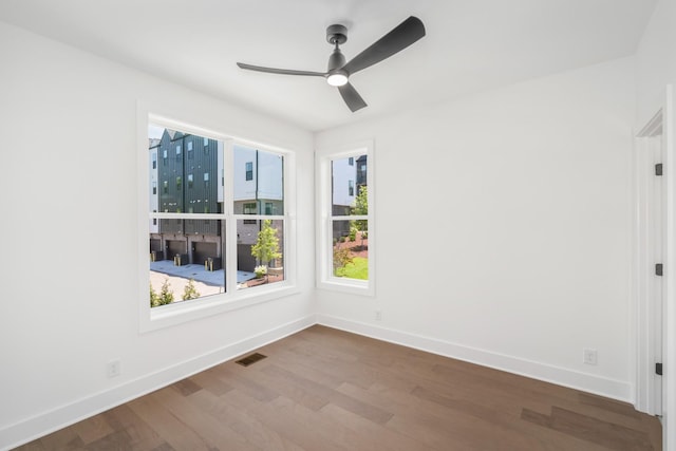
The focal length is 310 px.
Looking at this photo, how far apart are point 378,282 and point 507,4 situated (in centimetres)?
288

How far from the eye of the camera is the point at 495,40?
223 cm

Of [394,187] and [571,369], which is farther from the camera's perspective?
[394,187]

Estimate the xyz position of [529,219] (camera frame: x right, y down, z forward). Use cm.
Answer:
(178, -6, 284)

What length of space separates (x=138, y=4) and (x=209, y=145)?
1.57m

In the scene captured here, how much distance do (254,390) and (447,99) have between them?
11.2 feet

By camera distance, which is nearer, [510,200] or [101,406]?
[101,406]

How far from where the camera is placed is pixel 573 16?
1968 millimetres

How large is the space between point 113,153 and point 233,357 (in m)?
2.27

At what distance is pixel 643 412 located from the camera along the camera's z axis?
2.28m

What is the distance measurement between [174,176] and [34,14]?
4.63 ft

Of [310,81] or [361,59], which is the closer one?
[361,59]

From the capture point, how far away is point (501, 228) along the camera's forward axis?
2.98 metres

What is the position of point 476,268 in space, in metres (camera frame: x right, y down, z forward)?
(1.42, 0.44, 3.12)

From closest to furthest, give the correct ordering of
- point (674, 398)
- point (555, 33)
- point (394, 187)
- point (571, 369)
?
point (674, 398), point (555, 33), point (571, 369), point (394, 187)

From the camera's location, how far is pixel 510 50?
235 cm

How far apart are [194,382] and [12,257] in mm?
1668

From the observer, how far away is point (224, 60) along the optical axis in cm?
246

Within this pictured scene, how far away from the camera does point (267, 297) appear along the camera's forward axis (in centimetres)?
372

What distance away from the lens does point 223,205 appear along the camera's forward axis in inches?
133

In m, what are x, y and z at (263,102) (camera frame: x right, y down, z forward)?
(-0.80, -1.32, 3.30)

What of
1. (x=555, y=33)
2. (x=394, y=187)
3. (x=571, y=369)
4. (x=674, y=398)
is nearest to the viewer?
(x=674, y=398)

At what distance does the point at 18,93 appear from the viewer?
2.04 metres
